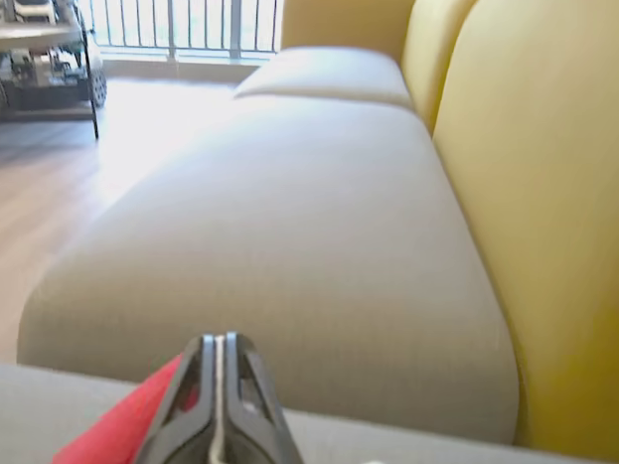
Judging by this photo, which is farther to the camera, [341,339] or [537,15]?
[537,15]

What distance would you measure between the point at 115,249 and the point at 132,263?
0.046m

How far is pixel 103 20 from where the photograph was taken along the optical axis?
3825 millimetres

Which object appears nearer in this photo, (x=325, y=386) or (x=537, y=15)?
(x=325, y=386)

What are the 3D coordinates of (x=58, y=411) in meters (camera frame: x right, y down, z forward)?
(-0.177, 0.127, 0.310)

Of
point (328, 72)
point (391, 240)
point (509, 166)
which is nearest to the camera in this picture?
point (391, 240)

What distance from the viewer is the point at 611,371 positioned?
486 millimetres

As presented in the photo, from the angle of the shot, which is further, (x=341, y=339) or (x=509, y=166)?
(x=509, y=166)

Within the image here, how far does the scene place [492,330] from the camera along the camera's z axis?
0.541 metres

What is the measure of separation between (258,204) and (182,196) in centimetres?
12.1

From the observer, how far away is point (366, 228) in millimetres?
690

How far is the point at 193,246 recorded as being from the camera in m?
0.592

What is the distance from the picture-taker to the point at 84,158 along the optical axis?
2.018 metres

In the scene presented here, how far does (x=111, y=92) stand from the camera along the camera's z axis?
3206mm

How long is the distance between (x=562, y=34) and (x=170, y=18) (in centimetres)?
358.1

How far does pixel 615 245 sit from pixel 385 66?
1712 millimetres

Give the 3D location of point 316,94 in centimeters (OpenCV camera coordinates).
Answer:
(1.2, -41.1, 159.8)

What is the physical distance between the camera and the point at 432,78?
5.269 feet

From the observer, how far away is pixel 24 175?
5.893 ft

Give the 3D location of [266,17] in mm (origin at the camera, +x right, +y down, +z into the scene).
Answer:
(-323, -1513, 3734)

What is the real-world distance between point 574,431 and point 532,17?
27.25 inches

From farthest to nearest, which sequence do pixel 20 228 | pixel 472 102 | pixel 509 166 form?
pixel 20 228 → pixel 472 102 → pixel 509 166

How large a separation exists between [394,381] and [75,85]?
2763 millimetres
